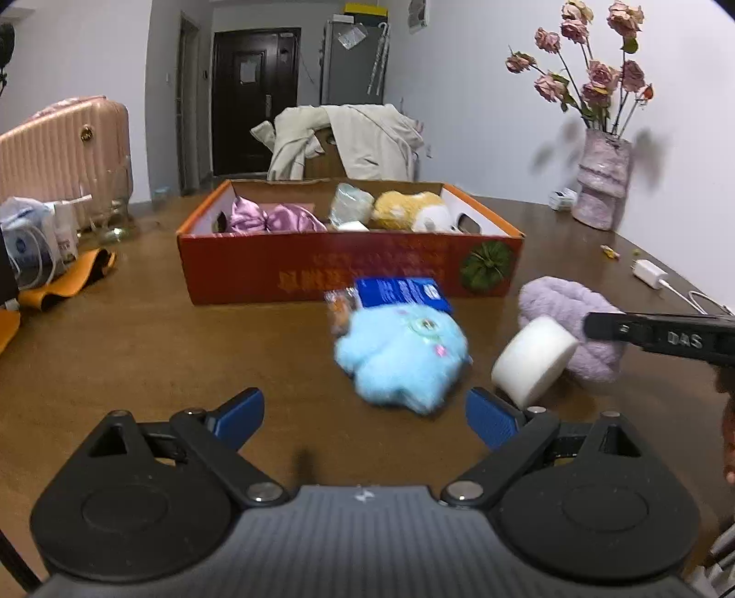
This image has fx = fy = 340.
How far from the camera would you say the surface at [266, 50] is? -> 3462 millimetres
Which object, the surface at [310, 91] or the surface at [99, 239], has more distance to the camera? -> The surface at [310, 91]
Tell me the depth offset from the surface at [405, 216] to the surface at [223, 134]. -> 3505 millimetres
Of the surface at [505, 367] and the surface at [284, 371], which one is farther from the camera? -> The surface at [284, 371]
